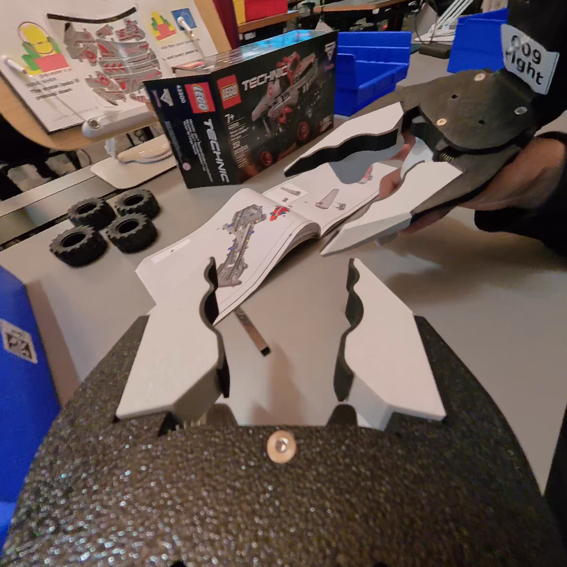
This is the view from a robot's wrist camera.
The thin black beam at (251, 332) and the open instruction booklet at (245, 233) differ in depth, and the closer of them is the thin black beam.
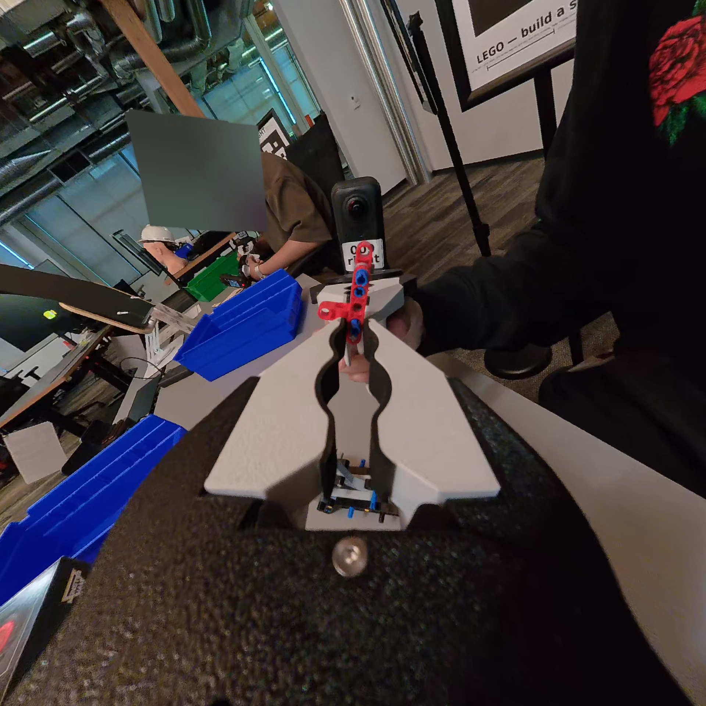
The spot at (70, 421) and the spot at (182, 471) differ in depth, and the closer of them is the spot at (182, 471).
